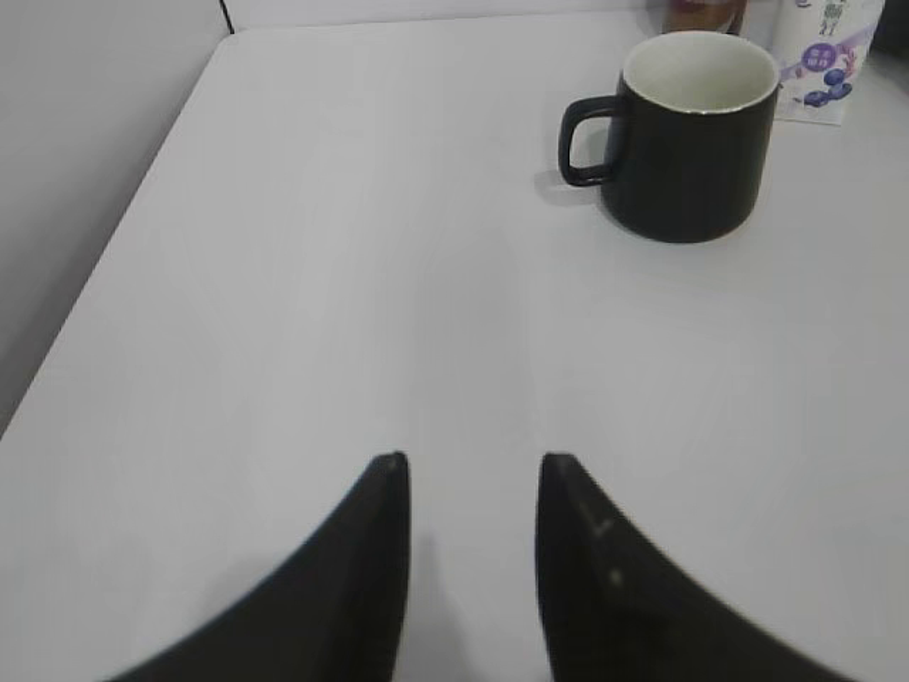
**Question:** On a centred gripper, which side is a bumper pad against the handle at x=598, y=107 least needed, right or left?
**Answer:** Left.

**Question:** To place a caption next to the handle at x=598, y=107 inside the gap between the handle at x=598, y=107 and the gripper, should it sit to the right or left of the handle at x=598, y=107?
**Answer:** Left.

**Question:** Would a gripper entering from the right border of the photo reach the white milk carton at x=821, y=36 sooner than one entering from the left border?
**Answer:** Yes.

